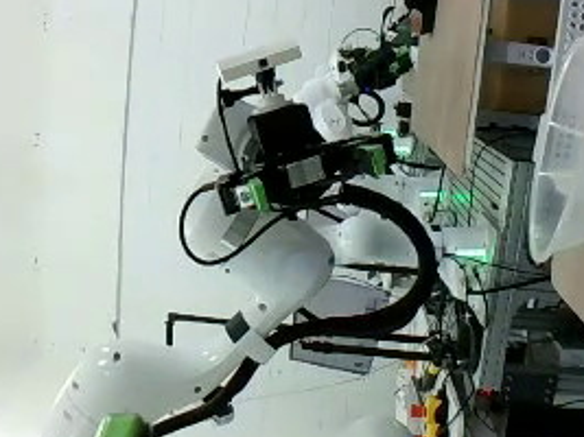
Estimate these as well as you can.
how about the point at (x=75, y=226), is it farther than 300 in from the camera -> no
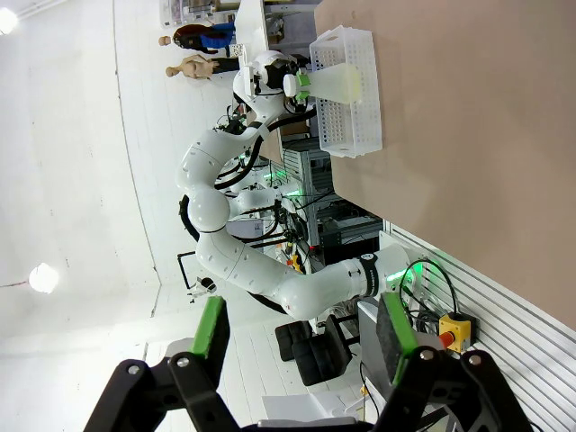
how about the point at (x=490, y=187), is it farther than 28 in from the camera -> no
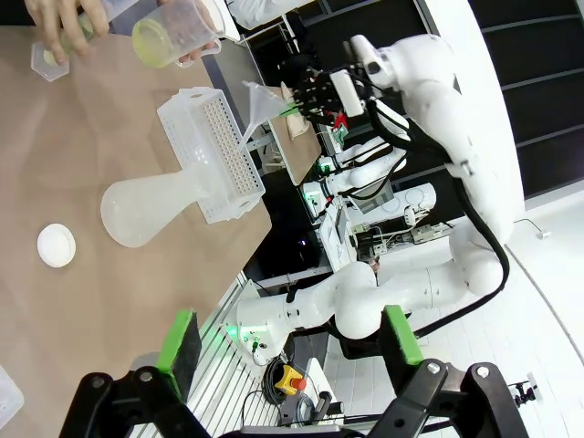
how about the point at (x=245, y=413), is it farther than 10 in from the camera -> yes
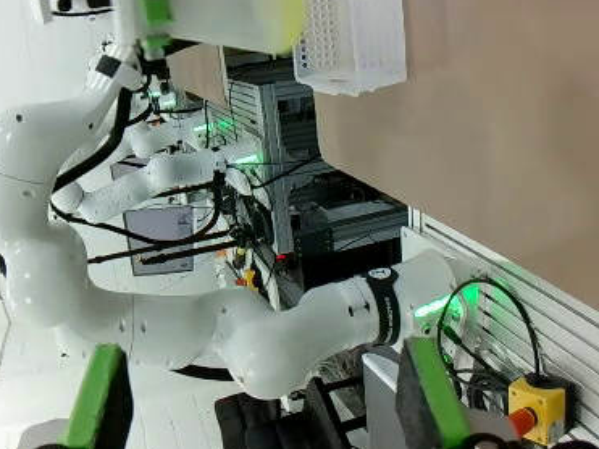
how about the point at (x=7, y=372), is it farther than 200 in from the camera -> no
